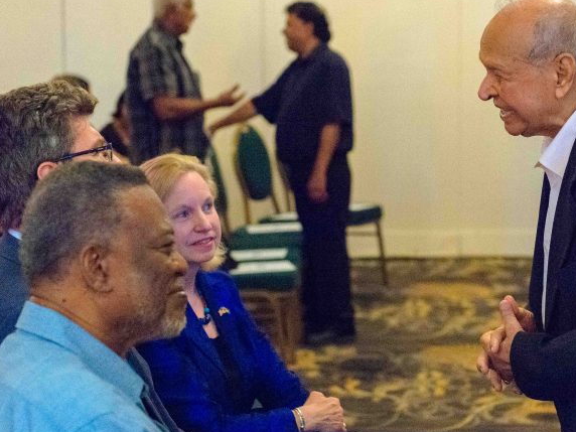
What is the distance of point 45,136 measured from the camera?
2121mm

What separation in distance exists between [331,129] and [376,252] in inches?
108

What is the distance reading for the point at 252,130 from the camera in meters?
6.90

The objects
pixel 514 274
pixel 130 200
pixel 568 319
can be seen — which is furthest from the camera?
pixel 514 274

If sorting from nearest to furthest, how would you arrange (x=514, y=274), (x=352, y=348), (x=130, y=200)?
(x=130, y=200) < (x=352, y=348) < (x=514, y=274)

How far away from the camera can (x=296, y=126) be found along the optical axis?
226 inches

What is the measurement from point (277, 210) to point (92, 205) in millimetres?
5775

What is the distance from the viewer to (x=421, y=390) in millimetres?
4815

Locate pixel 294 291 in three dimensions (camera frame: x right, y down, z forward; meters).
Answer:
(0.03, 0.36, 5.34)

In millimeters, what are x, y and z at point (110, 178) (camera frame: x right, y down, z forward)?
(-241, -51, 1535)

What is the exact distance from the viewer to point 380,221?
774 cm

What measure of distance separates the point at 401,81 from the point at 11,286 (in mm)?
6357

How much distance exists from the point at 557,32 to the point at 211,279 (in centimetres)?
99

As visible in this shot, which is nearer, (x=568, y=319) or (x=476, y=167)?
(x=568, y=319)

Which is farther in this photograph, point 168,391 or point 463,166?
point 463,166

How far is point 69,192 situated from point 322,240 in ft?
14.3

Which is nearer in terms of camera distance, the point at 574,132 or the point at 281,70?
the point at 574,132

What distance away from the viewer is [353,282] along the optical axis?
7.41m

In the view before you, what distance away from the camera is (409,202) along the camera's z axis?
323 inches

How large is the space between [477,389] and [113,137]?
2705 mm

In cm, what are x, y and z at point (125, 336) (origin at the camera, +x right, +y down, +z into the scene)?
(-22, 17, 154)

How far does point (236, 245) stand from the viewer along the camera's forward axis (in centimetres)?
612

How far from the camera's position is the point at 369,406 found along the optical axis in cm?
459
